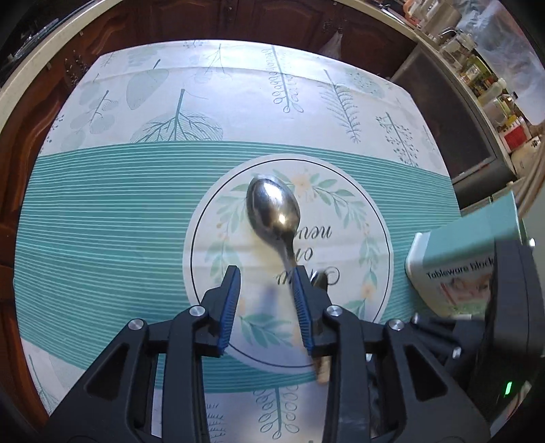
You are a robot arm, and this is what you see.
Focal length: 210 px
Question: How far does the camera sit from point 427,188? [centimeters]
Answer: Approximately 24.3 cm.

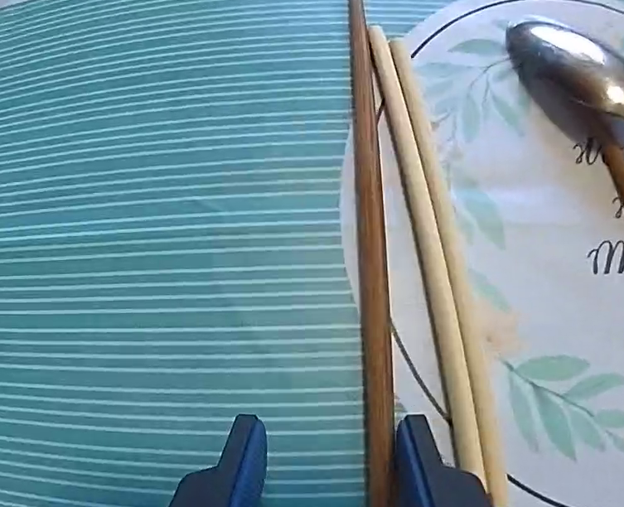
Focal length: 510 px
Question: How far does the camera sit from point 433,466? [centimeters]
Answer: Approximately 9.2 cm.

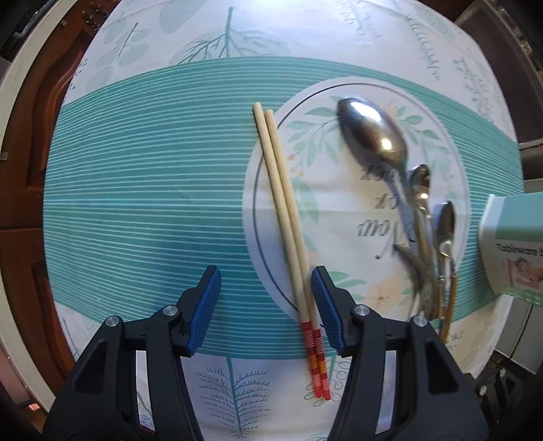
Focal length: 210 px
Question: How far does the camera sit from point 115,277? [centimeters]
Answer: Approximately 12.7 cm.

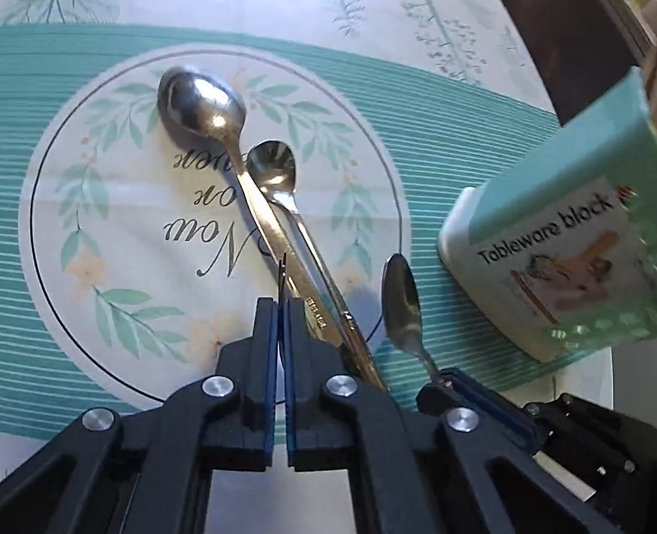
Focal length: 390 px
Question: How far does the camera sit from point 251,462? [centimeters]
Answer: Approximately 7.0 cm.

